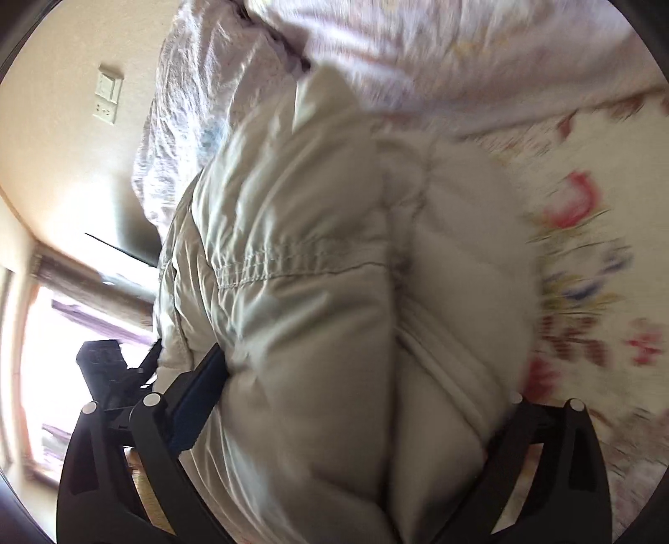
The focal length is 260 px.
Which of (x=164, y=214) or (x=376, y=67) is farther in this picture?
(x=164, y=214)

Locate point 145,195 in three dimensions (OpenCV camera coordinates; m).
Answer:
(-0.416, -0.170, 0.442)

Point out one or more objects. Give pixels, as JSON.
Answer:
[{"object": "bright window", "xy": [63, 314]}, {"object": "switch plate", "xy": [109, 96]}, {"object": "flowered sheet", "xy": [586, 272]}, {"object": "crumpled duvet", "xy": [460, 50]}]

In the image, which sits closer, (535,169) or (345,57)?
(535,169)

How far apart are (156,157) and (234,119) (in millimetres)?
238

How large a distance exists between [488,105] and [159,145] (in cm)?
42.9

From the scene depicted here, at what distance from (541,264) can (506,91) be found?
0.313 feet

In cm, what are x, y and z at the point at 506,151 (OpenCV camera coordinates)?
(8.9, -6.2, 10.0)

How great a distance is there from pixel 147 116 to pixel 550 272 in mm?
525

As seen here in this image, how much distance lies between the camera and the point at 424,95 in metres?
0.138

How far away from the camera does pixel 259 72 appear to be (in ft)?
0.593

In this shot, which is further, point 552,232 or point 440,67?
point 440,67

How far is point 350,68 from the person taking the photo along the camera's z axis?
0.536 ft

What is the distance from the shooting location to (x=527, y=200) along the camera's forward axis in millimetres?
91

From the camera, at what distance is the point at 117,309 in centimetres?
133.5

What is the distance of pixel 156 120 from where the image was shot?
26.4 centimetres

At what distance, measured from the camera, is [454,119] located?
0.122m

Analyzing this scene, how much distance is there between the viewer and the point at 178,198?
416 mm
